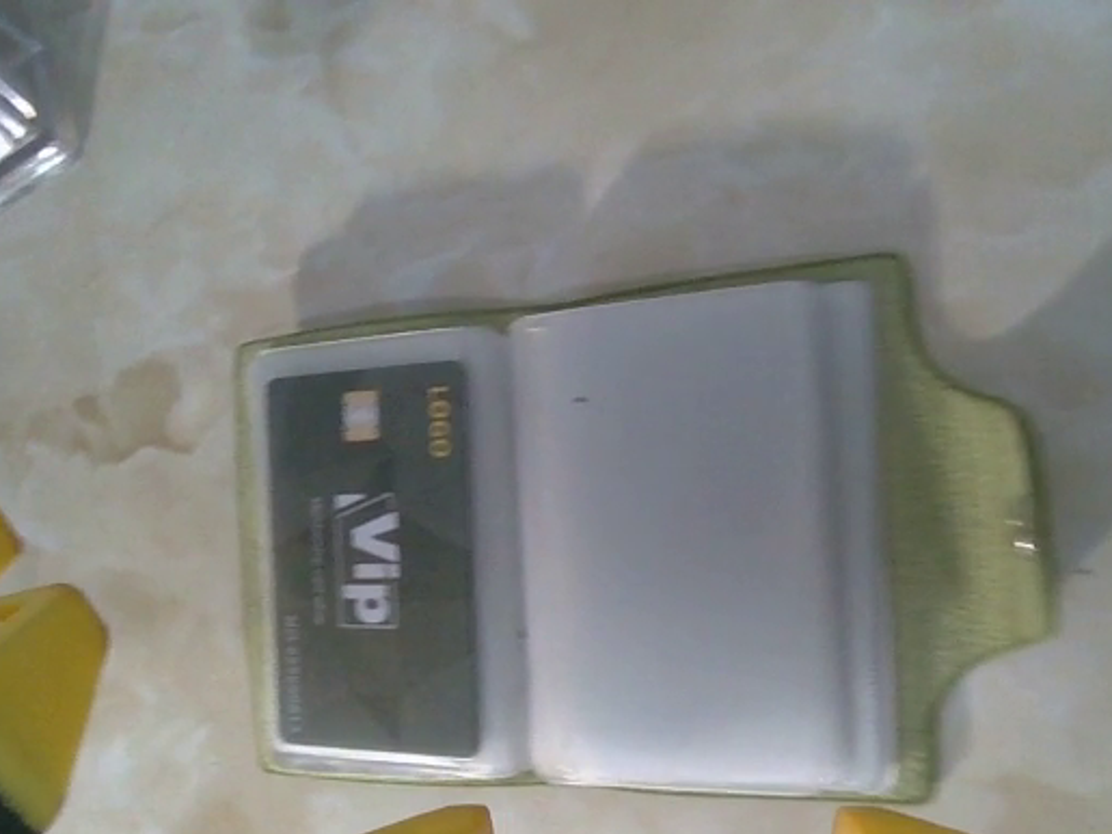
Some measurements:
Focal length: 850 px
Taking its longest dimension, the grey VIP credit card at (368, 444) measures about 8.6 centimetres.
